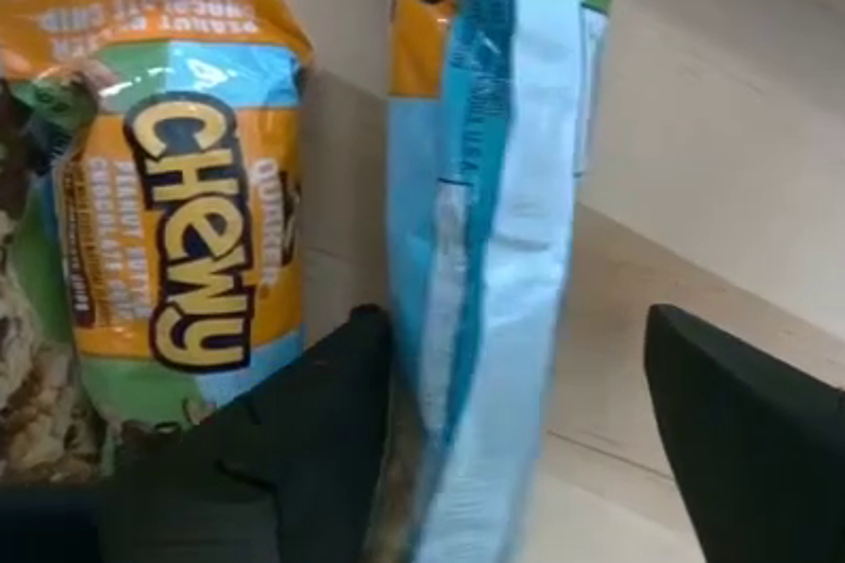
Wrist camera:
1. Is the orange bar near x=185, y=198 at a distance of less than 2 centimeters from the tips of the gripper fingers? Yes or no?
No.
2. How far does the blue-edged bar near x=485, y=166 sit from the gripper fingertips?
About 4.1 centimeters.
